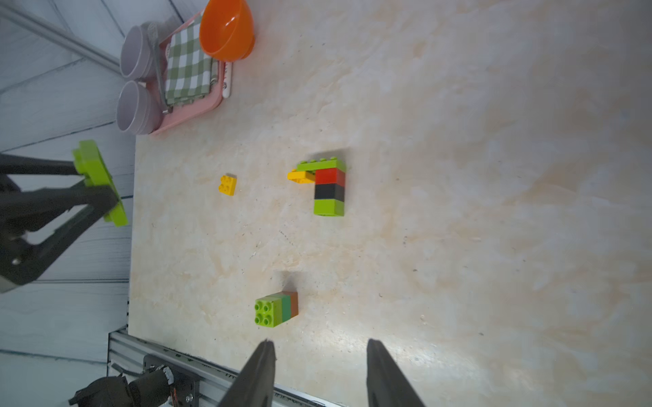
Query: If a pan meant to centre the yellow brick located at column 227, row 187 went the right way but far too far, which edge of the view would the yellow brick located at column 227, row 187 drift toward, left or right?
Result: right
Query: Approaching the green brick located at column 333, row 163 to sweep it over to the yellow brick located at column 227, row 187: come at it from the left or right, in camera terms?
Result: right
